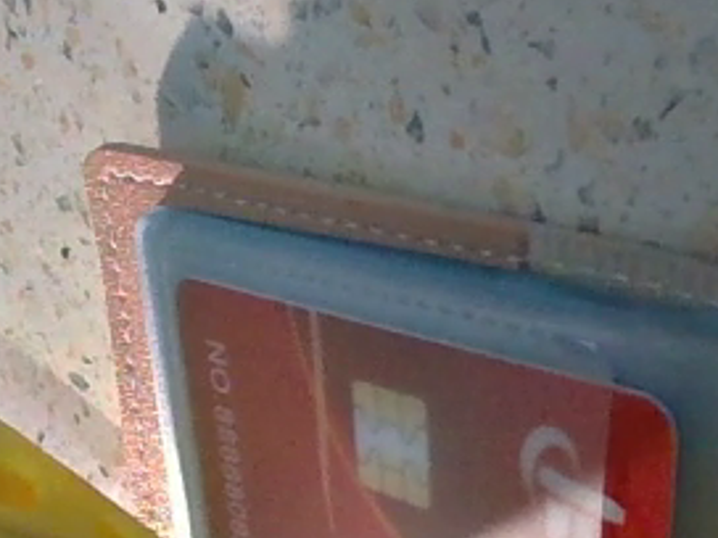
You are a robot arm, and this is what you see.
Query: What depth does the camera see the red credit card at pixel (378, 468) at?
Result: 3.6 in
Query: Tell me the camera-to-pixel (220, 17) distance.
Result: 4.3 in
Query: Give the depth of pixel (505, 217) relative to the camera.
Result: 3.5 in
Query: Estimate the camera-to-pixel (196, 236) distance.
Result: 4.1 in
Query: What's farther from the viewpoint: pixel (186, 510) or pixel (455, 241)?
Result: pixel (186, 510)
